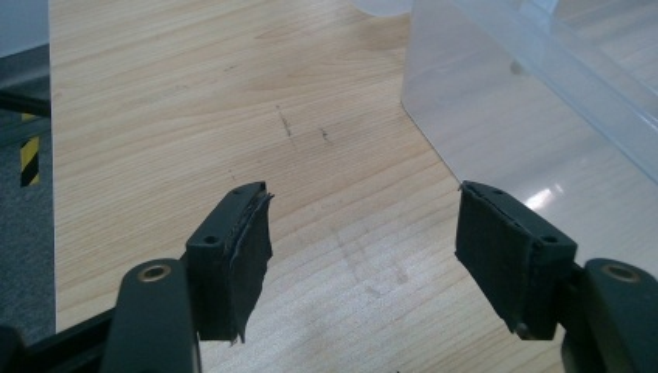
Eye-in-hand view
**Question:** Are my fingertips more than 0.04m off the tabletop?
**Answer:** yes

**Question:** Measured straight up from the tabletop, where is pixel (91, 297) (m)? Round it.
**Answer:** 0.00m

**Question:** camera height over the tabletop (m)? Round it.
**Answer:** 0.17m

